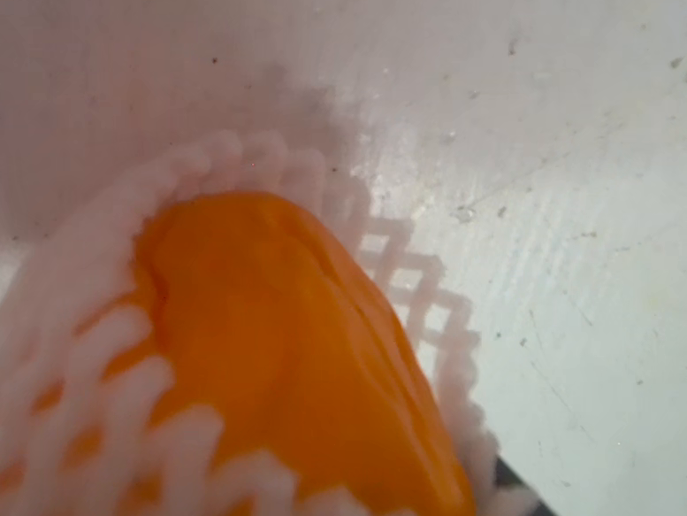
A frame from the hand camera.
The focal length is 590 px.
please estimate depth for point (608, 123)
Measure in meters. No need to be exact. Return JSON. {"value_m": 0.13}
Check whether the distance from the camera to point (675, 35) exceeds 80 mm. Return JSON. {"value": true}
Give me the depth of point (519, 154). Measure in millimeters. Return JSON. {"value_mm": 131}
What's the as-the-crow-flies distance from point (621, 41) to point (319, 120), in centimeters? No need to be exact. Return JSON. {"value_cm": 6}
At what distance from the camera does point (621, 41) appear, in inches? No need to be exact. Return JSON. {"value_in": 5}
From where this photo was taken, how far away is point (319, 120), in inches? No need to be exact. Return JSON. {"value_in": 4}
